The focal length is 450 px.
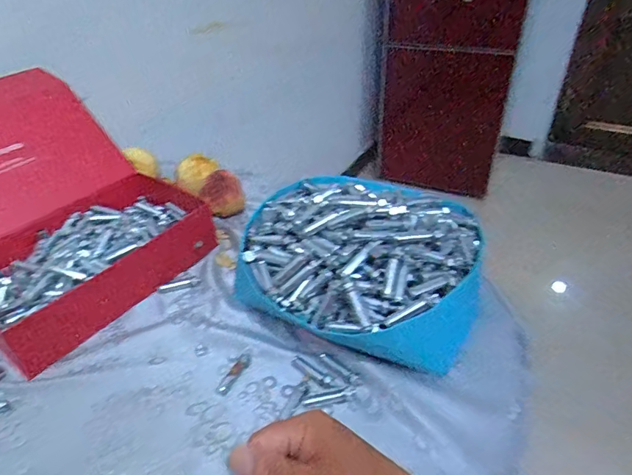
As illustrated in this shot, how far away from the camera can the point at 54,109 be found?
26.82 inches

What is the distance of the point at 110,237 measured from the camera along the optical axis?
60.1cm

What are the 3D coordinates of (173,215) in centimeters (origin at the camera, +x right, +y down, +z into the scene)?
(-21.9, -3.4, 68.7)

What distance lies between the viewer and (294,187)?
63.8 centimetres

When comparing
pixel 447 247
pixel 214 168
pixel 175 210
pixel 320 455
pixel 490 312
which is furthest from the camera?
pixel 214 168

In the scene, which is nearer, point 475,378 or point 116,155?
point 475,378

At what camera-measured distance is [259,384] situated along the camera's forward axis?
485mm

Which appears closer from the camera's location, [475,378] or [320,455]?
[320,455]

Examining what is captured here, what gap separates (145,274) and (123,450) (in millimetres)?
236

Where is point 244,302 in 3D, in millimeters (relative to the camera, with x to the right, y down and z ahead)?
(-93, 84, 580)

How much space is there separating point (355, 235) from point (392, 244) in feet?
0.129

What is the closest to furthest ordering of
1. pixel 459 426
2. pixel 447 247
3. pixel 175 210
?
pixel 459 426 < pixel 447 247 < pixel 175 210

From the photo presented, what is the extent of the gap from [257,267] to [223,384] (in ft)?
0.433

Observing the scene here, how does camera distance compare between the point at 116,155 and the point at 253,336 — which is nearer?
the point at 253,336

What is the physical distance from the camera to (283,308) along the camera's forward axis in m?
0.469

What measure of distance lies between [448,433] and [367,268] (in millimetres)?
179

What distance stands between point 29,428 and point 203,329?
0.662ft

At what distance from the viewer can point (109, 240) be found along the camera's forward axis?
0.597 meters

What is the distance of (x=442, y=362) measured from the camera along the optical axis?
1.627ft

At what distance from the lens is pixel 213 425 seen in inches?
17.67

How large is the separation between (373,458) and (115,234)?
45.4 centimetres

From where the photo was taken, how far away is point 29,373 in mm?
492

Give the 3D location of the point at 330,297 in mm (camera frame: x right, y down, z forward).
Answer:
(14, 61, 455)
